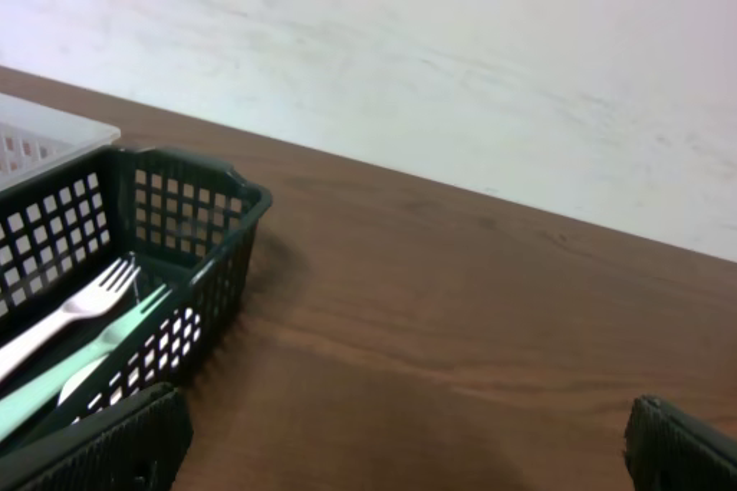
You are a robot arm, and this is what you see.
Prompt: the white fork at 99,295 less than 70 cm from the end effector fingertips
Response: Yes

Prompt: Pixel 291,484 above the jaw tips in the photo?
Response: No

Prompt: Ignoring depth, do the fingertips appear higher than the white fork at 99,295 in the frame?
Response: No

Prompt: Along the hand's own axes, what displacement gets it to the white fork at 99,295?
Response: Left 20.9 cm, down 8.4 cm and forward 20.3 cm

